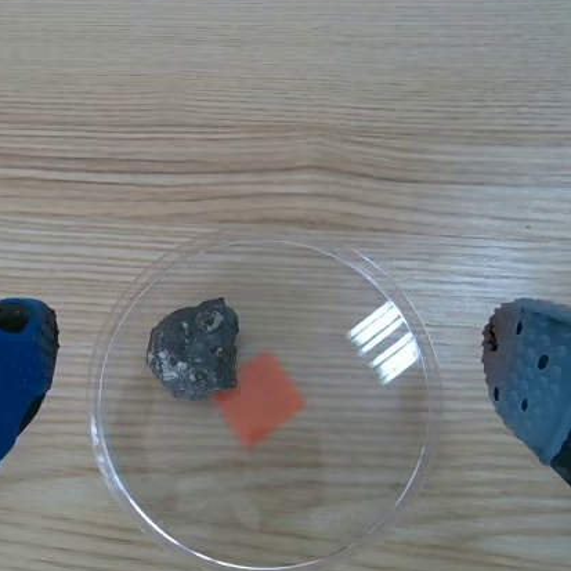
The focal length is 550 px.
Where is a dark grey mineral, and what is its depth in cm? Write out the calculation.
Pixel: (192, 347)
Edge pixels: (192, 307), (192, 398)
Size in the image = 398 − 307 = 91 px
Physical size ≈ 2.6 cm
Depth = focal length × physical size / size in the image = 550 × 2.6 / 91 = 15.7 cm
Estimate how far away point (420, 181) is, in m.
0.170
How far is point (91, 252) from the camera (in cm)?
17.4
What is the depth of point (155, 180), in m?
0.179
